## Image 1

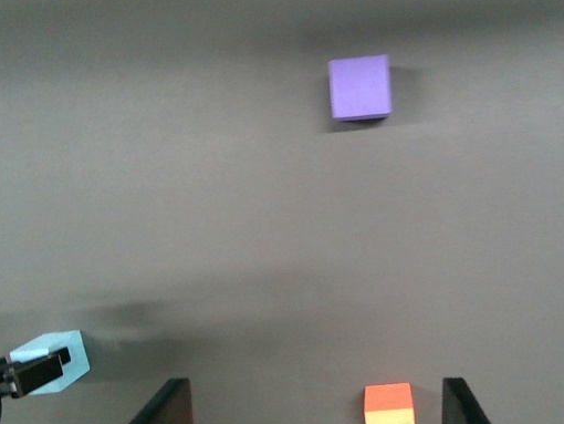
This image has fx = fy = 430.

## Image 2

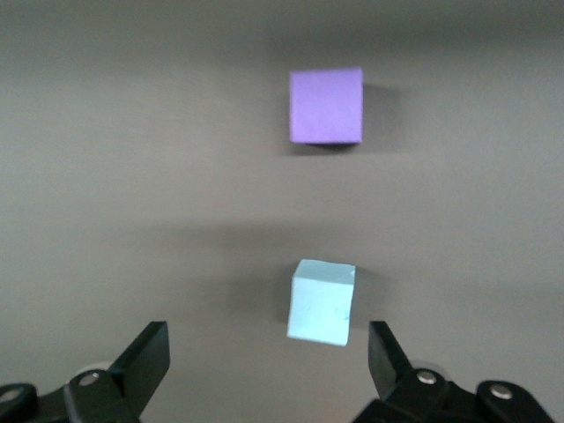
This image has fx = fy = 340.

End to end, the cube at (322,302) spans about 83 mm.
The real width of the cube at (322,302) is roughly 57 mm.
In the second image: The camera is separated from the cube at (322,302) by 323 mm.
